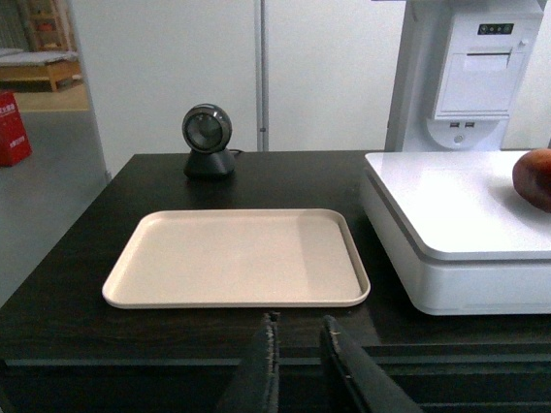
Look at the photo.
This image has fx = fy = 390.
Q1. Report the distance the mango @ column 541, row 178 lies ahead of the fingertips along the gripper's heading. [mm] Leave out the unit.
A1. 301

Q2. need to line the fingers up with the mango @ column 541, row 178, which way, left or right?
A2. right

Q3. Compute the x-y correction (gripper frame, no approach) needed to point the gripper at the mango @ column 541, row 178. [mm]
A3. right by 280 / down by 77

